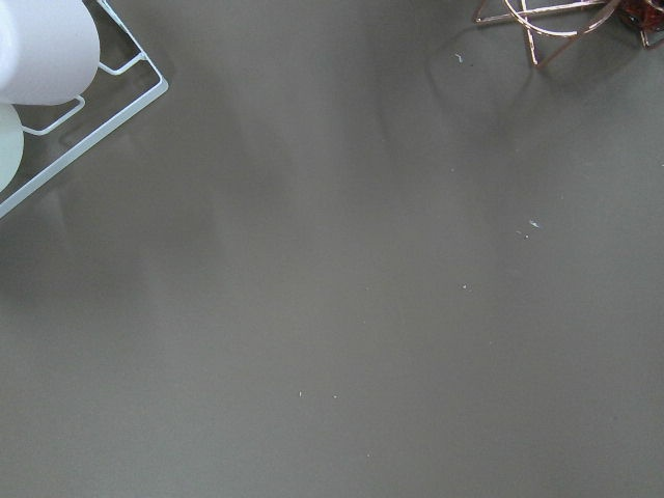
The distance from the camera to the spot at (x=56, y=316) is 37.4 centimeters.
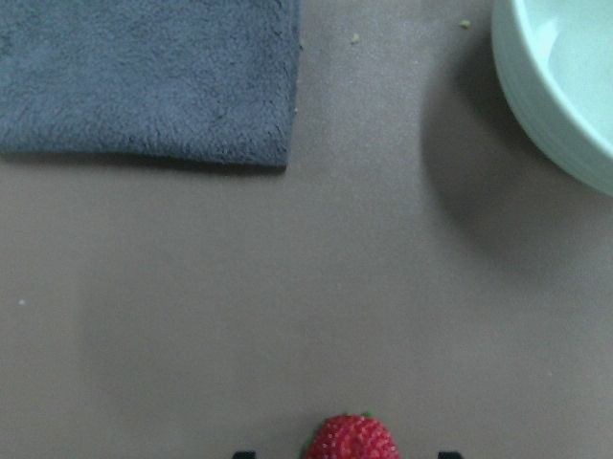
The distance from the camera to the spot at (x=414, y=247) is 17.1 centimeters.
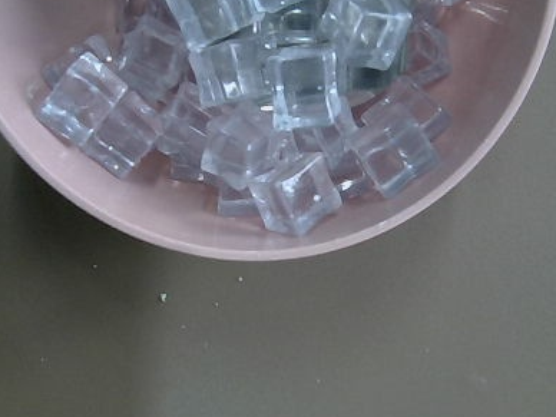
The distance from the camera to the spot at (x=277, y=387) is 31.7 centimeters.
